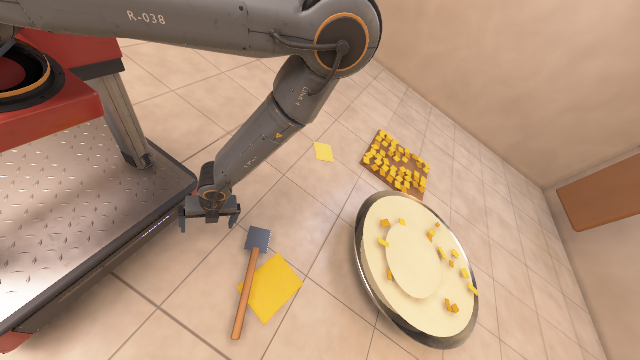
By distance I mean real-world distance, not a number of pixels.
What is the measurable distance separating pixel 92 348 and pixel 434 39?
3094 millimetres

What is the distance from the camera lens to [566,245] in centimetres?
212.6

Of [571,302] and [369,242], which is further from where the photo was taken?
[571,302]

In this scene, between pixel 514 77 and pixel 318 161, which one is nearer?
pixel 318 161

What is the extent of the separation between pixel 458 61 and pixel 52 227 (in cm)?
304.5

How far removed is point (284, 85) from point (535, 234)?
2654mm

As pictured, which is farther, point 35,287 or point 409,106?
point 409,106

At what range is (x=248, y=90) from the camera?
1415 millimetres

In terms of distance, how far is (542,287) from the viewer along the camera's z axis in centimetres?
162.7

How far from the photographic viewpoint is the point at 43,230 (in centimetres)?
53.2

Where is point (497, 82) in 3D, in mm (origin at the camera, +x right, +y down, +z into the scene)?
(1791, -984, 2328)

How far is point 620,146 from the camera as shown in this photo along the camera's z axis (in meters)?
2.212

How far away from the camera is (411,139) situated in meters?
1.999

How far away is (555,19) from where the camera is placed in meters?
1.924

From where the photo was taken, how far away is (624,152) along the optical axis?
2221mm

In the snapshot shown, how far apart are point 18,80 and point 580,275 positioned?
3.135m

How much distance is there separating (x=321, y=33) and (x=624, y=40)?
9.957 feet

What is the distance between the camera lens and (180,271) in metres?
0.762

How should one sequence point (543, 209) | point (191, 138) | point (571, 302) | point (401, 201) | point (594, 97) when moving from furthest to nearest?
point (543, 209) > point (594, 97) > point (571, 302) > point (401, 201) > point (191, 138)

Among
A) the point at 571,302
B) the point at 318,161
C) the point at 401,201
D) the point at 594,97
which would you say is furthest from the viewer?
the point at 594,97

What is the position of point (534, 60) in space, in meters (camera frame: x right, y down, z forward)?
(1.971, -1.098, 2.121)

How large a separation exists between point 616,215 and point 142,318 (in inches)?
101.10

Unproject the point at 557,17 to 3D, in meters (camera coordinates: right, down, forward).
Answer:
(1.969, -1.347, 1.913)
